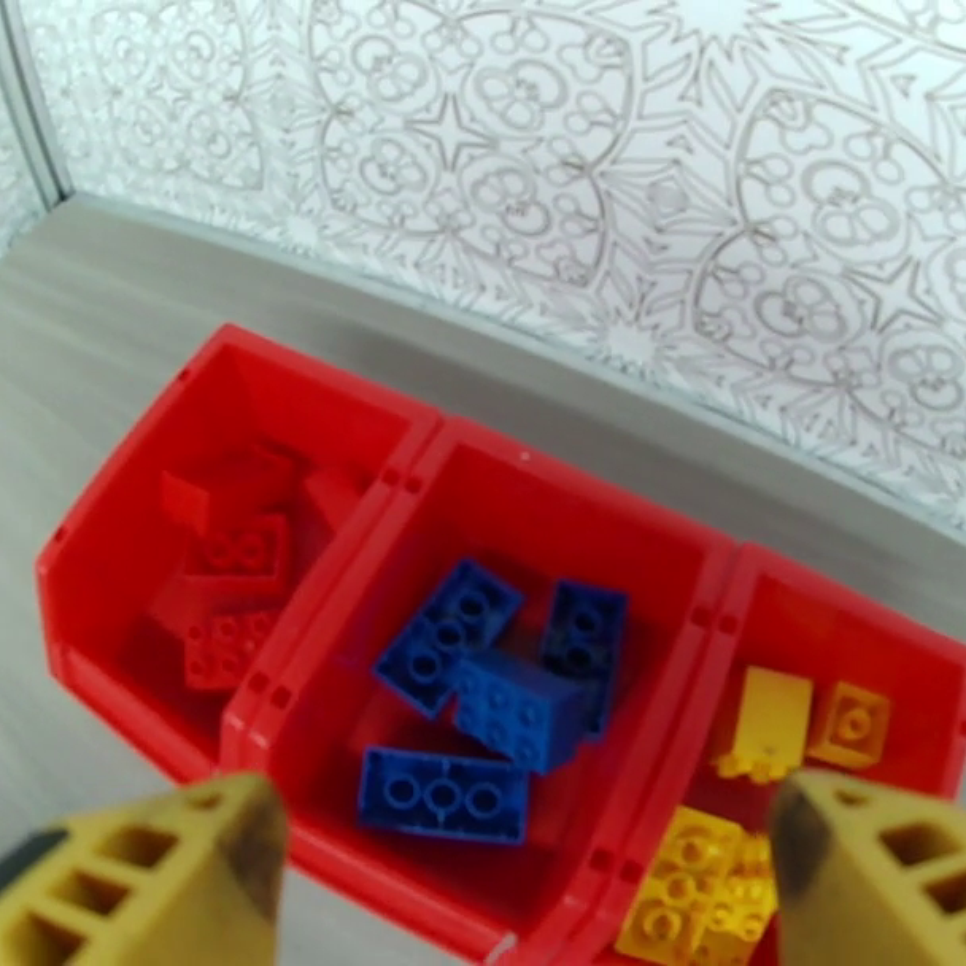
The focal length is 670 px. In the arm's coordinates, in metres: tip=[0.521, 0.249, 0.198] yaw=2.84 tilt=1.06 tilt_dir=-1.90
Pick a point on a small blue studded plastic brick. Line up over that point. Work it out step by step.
Small blue studded plastic brick: at (471, 799)
Where the gripper would land: (516, 853)
Gap right in the image ≈ -0.018 m
Gap up in the image ≈ 0.021 m
Image right, in the arm's axes = (cos(yaw), sin(yaw)) = (cos(2.84), sin(2.84)) = (-0.955, 0.297)
Image up, in the arm's axes = (-sin(yaw), cos(yaw)) = (-0.297, -0.955)
Move = gap right × image right + gap up × image up = -0.018 × (-0.955, 0.297) + 0.021 × (-0.297, -0.955) = (0.011, -0.025) m
New position = tip + move = (0.521, 0.249) + (0.011, -0.025) = (0.532, 0.224) m
Distance to move = √(0.011² + (-0.025)²) = 0.027 m
Lined up to begin with (within 0.02 m)? 0.027 ≥ 0.02, so no
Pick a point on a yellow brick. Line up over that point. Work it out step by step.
Yellow brick: at (758, 736)
Where the gripper would land: (516, 853)
Gap right in the image ≈ 0.095 m
Gap up in the image ≈ 0.041 m
Image right, in the arm's axes = (cos(yaw), sin(yaw)) = (cos(2.84), sin(2.84)) = (-0.955, 0.297)
Image up, in the arm's axes = (-sin(yaw), cos(yaw)) = (-0.297, -0.955)
Move = gap right × image right + gap up × image up = 0.095 × (-0.955, 0.297) + 0.041 × (-0.297, -0.955) = (-0.103, -0.011) m
New position = tip + move = (0.521, 0.249) + (-0.103, -0.011) = (0.418, 0.238) m
Distance to move = √((-0.103)² + (-0.011)²) = 0.104 m
Lined up to begin with (within 0.02 m)? 0.104 ≥ 0.02, so no
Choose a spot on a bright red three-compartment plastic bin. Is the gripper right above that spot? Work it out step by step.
Bright red three-compartment plastic bin: at (286, 504)
Where the gripper would land: (516, 853)
Gap right in the image ≈ -0.113 m
Gap up in the image ≈ 0.155 m
Image right, in the arm's axes = (cos(yaw), sin(yaw)) = (cos(2.84), sin(2.84)) = (-0.955, 0.297)
Image up, in the arm's axes = (-sin(yaw), cos(yaw)) = (-0.297, -0.955)
Move = gap right × image right + gap up × image up = -0.113 × (-0.955, 0.297) + 0.155 × (-0.297, -0.955) = (0.062, -0.182) m
New position = tip + move = (0.521, 0.249) + (0.062, -0.182) = (0.583, 0.067) m
Distance to move = √(0.062² + (-0.182)²) = 0.192 m
Lined up (within 0.02 m)? 0.192 ≥ 0.02, so no
